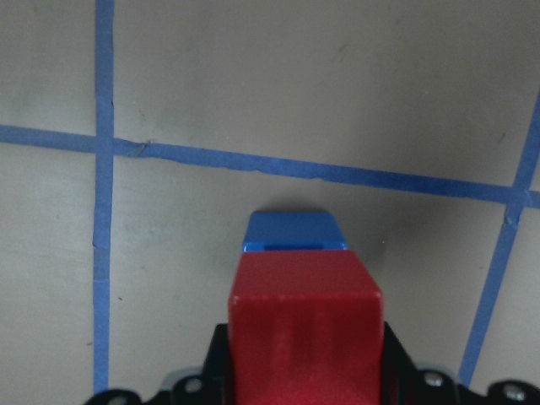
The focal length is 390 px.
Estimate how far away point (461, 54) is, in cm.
20.6
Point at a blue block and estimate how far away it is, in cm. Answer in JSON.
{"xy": [272, 231], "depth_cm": 19.9}
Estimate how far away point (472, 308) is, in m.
0.24
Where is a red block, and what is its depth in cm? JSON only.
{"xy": [306, 307], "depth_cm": 12.9}
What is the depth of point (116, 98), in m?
0.21
